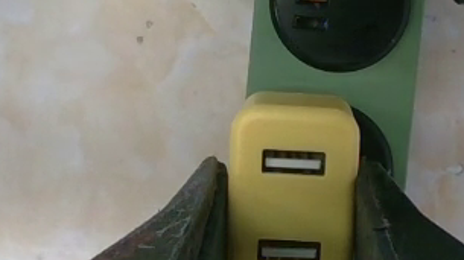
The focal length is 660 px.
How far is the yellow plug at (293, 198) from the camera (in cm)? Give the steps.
Real size ≈ 2.4 cm
Edges: (228, 195), (351, 201)
Size in the image = √((351 - 228)² + (201 - 195)²) = 123 px
Depth = focal length × real size / size in the image = 660 × 2.4 / 123 = 12.9 cm
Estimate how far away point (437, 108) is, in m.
0.212
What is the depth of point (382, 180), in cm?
13.2
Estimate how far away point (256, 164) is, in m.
0.130
